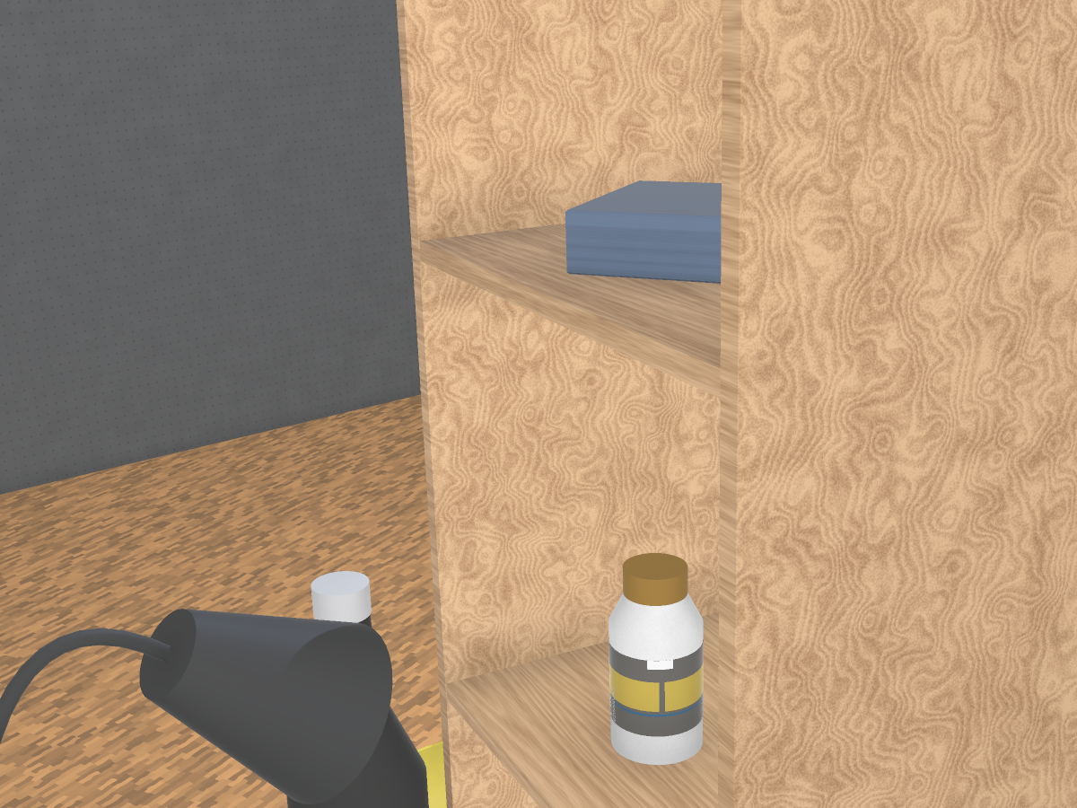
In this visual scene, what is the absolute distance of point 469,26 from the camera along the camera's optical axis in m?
0.635

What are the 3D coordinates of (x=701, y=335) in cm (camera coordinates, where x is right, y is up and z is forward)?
(5.5, 2.3, 46.8)

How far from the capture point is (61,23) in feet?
10.979

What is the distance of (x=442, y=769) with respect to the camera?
3.416ft

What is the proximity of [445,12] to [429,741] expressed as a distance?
1848 millimetres

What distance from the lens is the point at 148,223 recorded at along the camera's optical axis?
3.588 metres

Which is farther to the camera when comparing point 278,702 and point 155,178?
point 155,178

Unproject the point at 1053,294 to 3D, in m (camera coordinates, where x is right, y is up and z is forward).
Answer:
(0.175, 0.037, 0.468)

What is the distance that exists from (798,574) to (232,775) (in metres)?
1.955

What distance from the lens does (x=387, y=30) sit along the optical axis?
387.9 cm

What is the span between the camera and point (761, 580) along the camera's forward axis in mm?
444

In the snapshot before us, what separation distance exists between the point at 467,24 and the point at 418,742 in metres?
1.842

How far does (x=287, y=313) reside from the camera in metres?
3.889

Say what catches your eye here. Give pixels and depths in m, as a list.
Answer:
- box (648,232): 0.548 m

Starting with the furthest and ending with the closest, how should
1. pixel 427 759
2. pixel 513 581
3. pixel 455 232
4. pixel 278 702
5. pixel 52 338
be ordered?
pixel 52 338
pixel 427 759
pixel 513 581
pixel 455 232
pixel 278 702

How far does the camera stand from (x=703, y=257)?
1.776 ft

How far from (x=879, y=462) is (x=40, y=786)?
2081 mm

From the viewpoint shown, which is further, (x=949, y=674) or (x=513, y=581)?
(x=513, y=581)
